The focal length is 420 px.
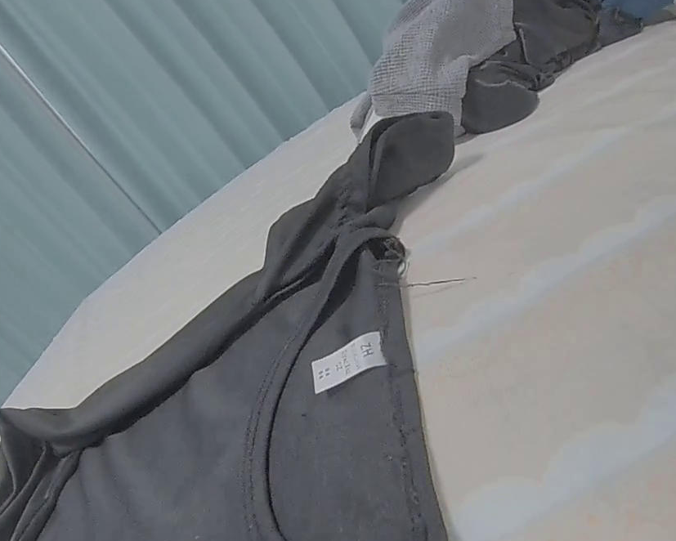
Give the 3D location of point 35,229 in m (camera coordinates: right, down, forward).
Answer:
(-1.232, -0.239, 1.548)

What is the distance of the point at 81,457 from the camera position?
256mm

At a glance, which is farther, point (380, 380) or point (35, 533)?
point (35, 533)

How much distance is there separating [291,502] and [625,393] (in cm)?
10.8

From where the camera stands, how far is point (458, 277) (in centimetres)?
18.8

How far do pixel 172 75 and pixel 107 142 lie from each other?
340 mm

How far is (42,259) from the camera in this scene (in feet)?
5.238

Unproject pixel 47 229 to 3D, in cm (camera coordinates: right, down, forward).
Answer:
(-117.3, -23.1, 155.5)

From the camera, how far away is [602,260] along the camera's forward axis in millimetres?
147

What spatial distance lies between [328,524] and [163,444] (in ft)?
0.440

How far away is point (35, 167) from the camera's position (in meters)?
1.460

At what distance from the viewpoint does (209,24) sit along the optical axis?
4.507 feet

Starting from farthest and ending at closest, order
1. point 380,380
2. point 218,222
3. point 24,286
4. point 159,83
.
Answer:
point 24,286
point 159,83
point 218,222
point 380,380

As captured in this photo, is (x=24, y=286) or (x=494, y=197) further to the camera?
(x=24, y=286)

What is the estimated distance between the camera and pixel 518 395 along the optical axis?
0.118 m

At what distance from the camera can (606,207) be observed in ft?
0.568

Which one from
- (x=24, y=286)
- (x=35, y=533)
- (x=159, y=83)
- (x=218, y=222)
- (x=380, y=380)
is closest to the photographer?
(x=380, y=380)

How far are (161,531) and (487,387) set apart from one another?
0.142 metres

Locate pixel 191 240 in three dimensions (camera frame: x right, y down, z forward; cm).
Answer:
(-25.4, -5.9, 73.3)

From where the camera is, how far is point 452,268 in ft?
0.644

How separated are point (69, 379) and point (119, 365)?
0.193 m

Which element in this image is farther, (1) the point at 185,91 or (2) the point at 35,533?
(1) the point at 185,91

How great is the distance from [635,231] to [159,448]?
246mm
